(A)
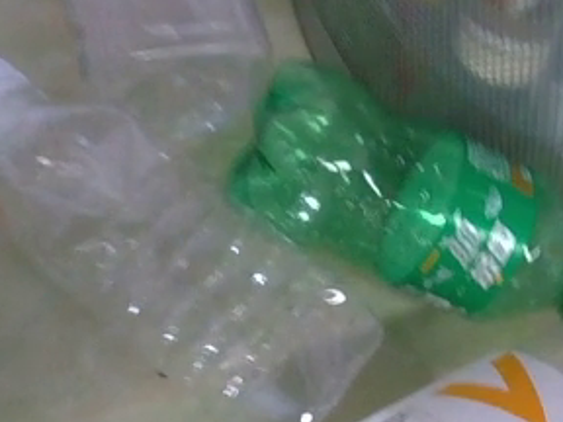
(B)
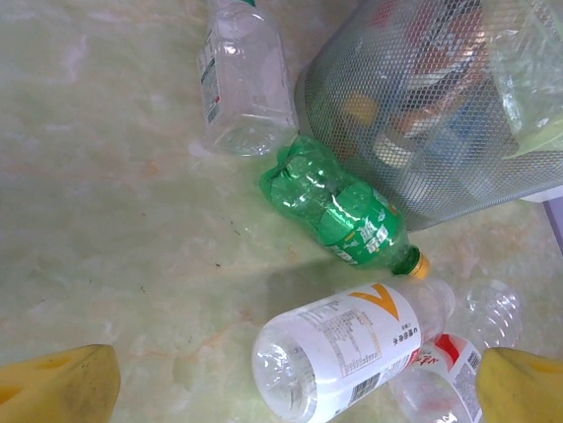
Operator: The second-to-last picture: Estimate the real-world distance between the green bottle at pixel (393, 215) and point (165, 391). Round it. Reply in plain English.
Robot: Approximately 10cm.
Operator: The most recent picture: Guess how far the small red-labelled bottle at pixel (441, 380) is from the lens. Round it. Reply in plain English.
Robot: About 27cm.
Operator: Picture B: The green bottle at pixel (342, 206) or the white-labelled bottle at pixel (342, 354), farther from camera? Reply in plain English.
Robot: I'd go with the green bottle.
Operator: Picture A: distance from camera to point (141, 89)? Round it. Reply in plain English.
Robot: It's roughly 27cm from the lens.
